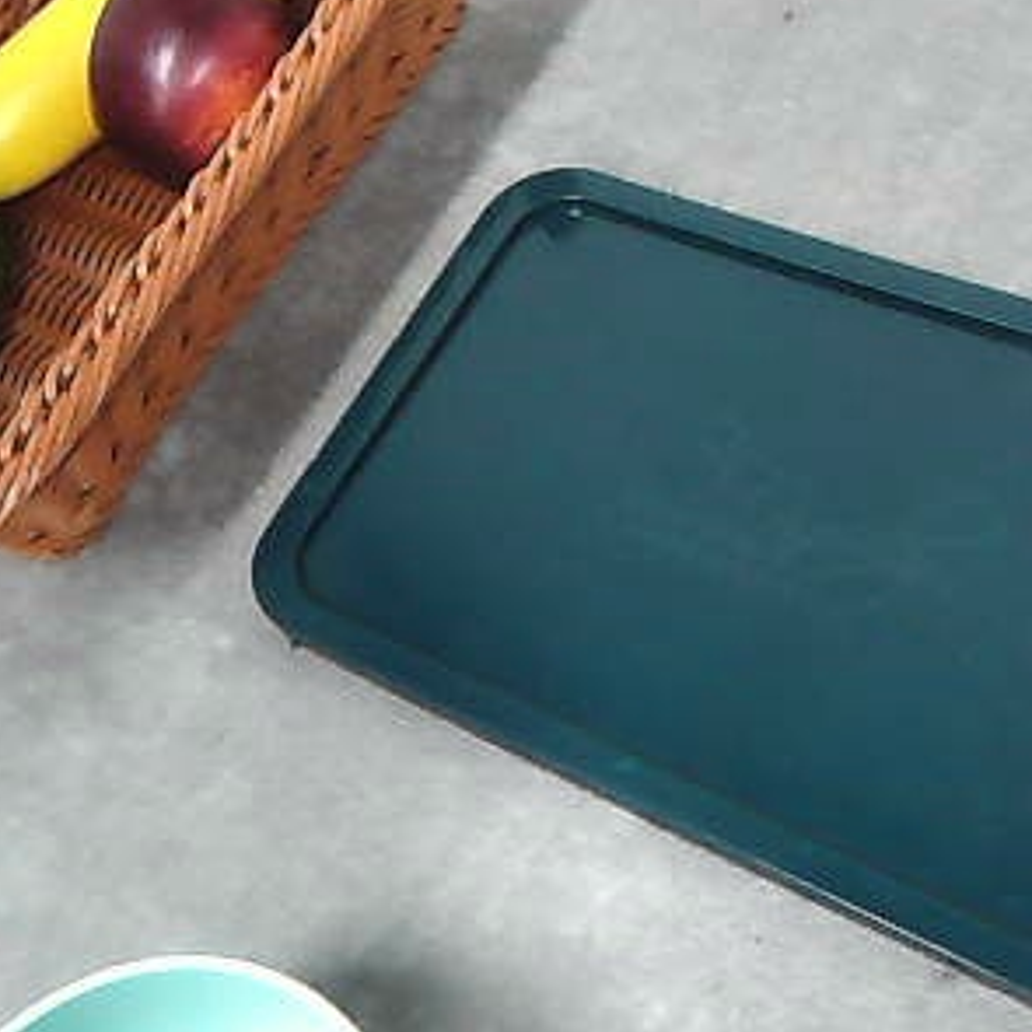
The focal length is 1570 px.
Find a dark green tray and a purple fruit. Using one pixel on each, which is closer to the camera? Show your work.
Dark green tray: at (963, 603), depth ≈ 37.8 cm
Purple fruit: at (194, 36), depth ≈ 44.2 cm
Compare the depths: 37.8 < 44.2
Closer: dark green tray
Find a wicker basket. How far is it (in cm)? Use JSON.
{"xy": [138, 278], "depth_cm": 41.3}
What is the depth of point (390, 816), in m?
0.400
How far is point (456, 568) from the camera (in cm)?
42.2
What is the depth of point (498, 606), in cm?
41.4
